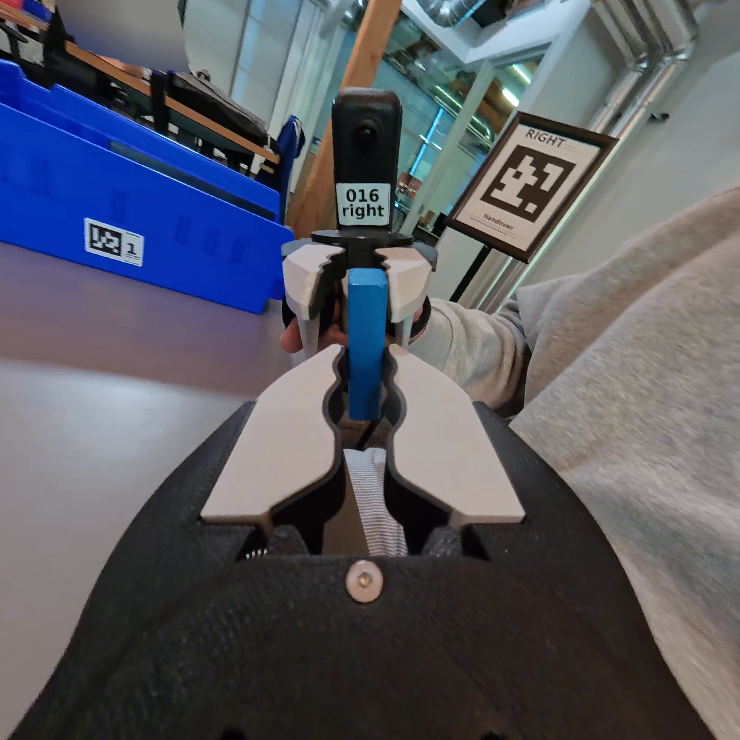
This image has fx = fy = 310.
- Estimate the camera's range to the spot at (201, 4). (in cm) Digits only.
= 460
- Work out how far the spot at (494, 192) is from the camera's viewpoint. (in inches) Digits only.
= 30
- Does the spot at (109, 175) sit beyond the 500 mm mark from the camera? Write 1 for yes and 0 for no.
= 0
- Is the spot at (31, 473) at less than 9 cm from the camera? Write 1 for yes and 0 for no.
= 0
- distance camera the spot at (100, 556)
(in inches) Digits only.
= 5
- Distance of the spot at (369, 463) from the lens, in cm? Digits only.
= 35
